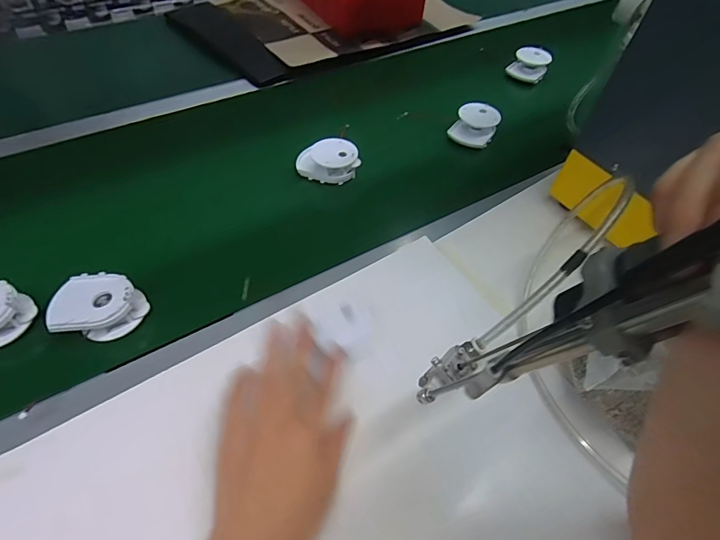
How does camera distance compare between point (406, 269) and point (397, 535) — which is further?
point (406, 269)

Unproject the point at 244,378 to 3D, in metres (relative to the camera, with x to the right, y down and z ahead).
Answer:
(-0.096, 0.091, 0.369)

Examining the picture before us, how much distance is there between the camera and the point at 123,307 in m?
0.43

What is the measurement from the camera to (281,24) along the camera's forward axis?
2.833 ft

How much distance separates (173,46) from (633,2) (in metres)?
1.08

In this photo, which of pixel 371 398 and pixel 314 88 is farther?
pixel 314 88

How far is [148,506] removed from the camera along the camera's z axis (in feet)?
1.17

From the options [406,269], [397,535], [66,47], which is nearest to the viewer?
[397,535]

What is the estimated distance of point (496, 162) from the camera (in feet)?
2.26

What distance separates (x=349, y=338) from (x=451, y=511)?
0.18m

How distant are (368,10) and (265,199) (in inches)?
15.65

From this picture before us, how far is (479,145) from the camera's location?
0.68m

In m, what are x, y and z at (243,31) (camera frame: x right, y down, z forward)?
(-0.223, -0.458, 0.845)

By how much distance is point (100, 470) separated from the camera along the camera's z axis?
35.0 cm

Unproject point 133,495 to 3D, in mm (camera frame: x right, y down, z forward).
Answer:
(-182, 182, 354)

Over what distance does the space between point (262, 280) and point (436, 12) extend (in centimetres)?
73.0

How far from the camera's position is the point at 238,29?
849mm

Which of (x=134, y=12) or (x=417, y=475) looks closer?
(x=417, y=475)

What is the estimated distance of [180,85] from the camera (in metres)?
1.23

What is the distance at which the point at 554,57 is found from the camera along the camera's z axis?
0.83 meters

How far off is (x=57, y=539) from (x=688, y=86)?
2.439ft

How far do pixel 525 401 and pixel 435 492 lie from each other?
0.12 metres

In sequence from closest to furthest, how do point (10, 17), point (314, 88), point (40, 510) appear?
point (40, 510) < point (314, 88) < point (10, 17)
